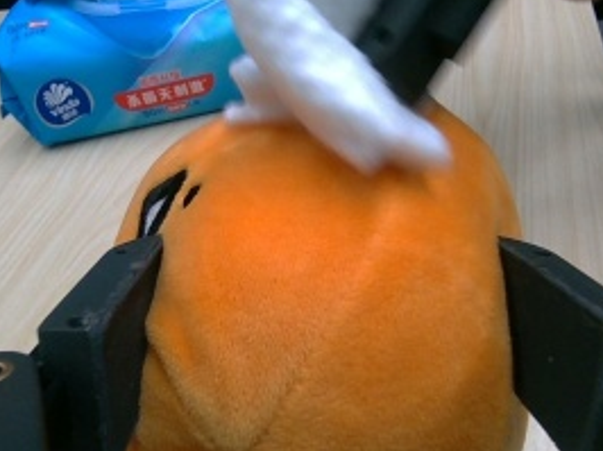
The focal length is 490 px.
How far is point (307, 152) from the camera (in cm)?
8.1
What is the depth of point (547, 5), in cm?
32.9
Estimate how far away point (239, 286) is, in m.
0.07
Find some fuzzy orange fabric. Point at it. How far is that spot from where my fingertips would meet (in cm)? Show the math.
Where the fingertips would meet: at (323, 268), depth ~ 11.4 cm
Fuzzy orange fabric: at (329, 400), depth ~ 6.6 cm
Ahead = object depth - fingertip depth = 6.6 - 11.4 = -4.8 cm
Right of the fingertips ~ -0.3 cm
Down from the fingertips ~ 1.5 cm
Total distance = sqrt(ahead**2 + right**2 + down**2) = sqrt((-4.8)**2 + (-0.3)**2 + 1.5**2) = 5.0 cm
